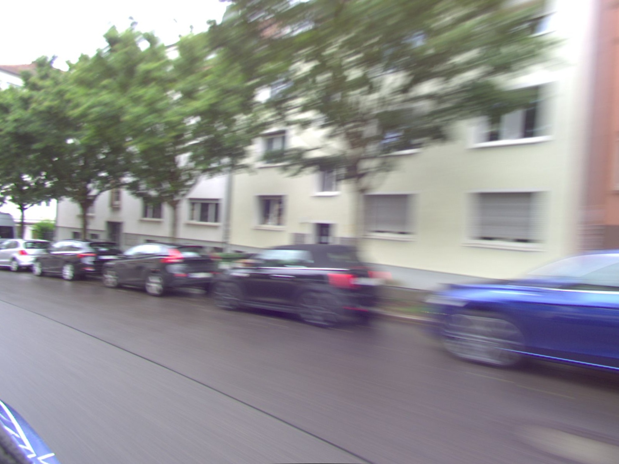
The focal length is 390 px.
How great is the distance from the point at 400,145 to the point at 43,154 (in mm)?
17646

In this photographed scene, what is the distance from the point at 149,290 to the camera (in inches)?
402

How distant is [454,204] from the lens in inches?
452

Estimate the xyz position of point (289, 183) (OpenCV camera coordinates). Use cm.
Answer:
(-84, -199, 1649)

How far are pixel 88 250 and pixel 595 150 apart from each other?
15.6m

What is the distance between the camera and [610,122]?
9022 millimetres

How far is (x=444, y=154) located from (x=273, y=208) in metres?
11.3

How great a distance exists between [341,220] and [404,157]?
3305 mm

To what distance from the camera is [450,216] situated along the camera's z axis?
38.0 feet

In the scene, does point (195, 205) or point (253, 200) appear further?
point (195, 205)

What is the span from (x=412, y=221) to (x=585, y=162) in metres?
4.95

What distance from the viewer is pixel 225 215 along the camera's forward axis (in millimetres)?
19815

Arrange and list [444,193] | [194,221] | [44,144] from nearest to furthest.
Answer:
[444,193] < [44,144] < [194,221]

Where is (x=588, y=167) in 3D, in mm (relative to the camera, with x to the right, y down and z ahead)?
(6880, -1551, 9304)

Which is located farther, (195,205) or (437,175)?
(195,205)

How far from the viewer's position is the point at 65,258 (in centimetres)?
1394

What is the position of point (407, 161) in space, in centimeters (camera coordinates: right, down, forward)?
(326, -229, 1269)

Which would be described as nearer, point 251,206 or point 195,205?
point 251,206

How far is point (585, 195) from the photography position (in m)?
9.32

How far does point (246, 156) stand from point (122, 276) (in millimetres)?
5209

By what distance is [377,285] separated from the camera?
7.07 meters

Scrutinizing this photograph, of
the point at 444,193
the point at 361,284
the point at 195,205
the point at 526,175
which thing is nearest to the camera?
the point at 361,284

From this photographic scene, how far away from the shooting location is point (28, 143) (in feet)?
55.0
